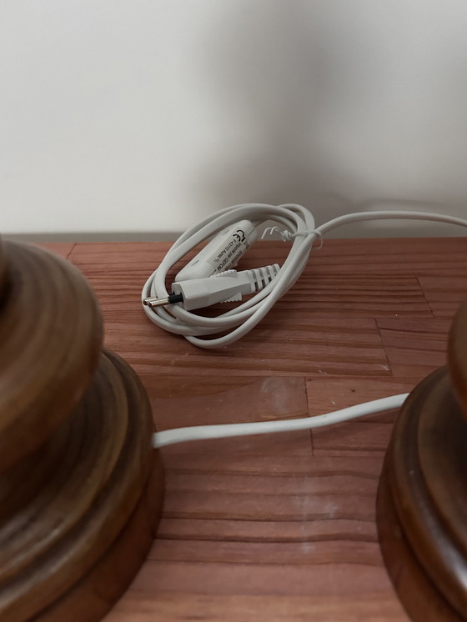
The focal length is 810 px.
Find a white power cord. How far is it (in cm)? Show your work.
Position in the image: (275, 425)
Edge pixels: (153, 440), (403, 403)
Size in pixels = √((403 − 153)² + (440 − 403)²) = 253 px
Actual size ≈ 9.1 cm
Depth = focal length × actual size / size in pixels = 810 × 9.1 / 253 = 29.1 cm
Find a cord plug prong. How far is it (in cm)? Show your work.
Position in the image: (163, 300)
Edge pixels: (143, 303), (183, 298)
Size in pixels = √((183 − 143)² + (303 − 298)²) = 40 px
Actual size ≈ 1.7 cm
Depth = focal length × actual size / size in pixels = 810 × 1.7 / 40 = 34.4 cm
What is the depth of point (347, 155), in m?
0.382
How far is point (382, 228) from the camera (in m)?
0.412
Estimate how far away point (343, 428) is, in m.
0.303
